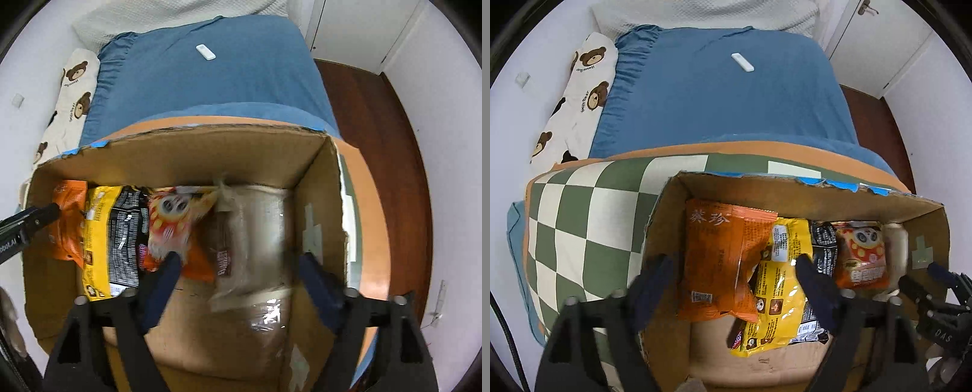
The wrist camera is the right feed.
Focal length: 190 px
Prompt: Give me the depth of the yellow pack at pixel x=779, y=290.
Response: 15.4 cm

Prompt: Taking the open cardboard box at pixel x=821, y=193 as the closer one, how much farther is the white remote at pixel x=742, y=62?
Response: 55.9 cm

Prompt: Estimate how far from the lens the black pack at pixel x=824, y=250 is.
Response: 16.5 cm

